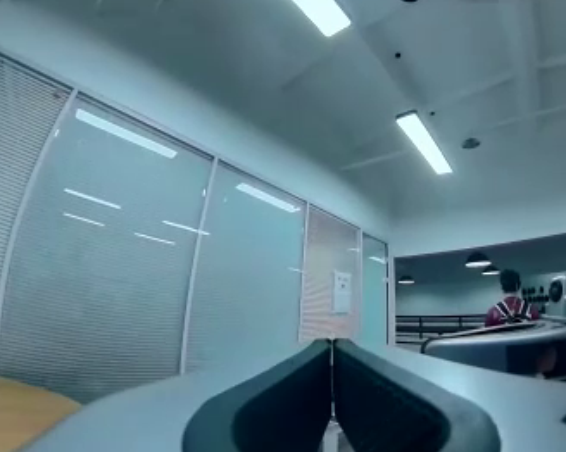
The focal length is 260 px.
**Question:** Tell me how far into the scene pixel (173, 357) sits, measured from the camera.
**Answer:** 1.582 m.

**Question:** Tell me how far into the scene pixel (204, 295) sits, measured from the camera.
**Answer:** 1.800 m.

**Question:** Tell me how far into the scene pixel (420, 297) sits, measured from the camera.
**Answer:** 6.422 m.

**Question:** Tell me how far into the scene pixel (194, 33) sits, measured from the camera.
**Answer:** 1.948 m.

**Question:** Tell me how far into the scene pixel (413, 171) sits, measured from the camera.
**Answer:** 3.724 m.

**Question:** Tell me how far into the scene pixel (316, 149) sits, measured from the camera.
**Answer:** 2.899 m.

